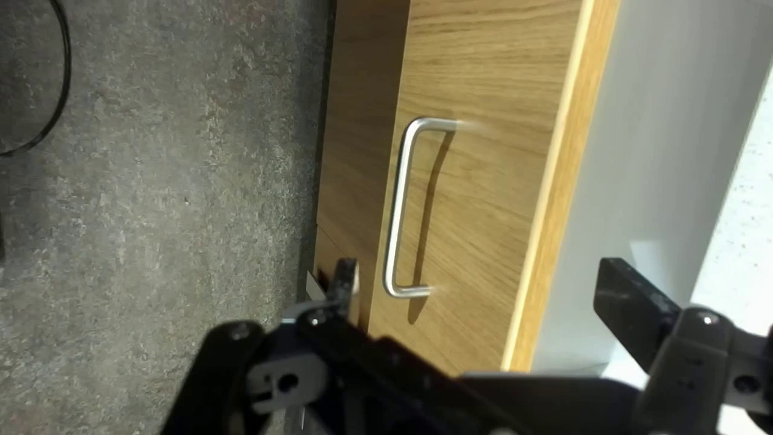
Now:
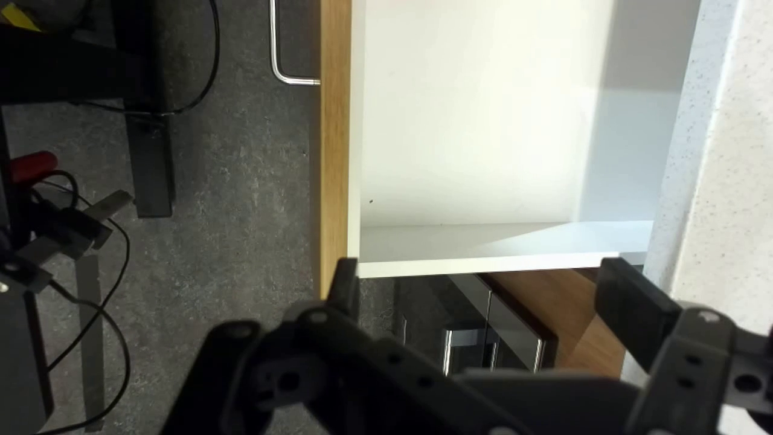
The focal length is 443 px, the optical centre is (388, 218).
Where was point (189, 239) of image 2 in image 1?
[25, 307]
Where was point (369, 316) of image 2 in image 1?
hidden
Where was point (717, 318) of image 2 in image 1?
on the gripper
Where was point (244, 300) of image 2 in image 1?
[104, 374]
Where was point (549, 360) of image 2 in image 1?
out of view
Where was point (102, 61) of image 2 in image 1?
out of view
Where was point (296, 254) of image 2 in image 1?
[175, 316]
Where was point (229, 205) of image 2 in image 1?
[84, 263]
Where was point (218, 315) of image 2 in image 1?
[68, 395]
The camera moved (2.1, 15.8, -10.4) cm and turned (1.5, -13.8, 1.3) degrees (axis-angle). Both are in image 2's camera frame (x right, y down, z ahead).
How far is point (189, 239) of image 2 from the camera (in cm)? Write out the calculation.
Same point in image 1: (25, 307)
Lens distortion: small
With the camera's turn undone = (25, 307) rotated by (-1.5, 13.8, -1.3) degrees = (177, 312)
Parallax in y = 312 - 239 = 73 px
Pixels from centre = 312 - 218 = 94 px
Depth = (focal length * move down - pixels from centre * move ahead) / parallax = (443 * 15.8 - 94 * (-10.4)) / 73 = (6999.4 - (-977.6)) / 73 = 7977 / 73 = 109.3 cm
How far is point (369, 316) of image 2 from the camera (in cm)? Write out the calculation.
Same point in image 1: hidden, so can't triangulate
Depth by eye: about 126.0 cm
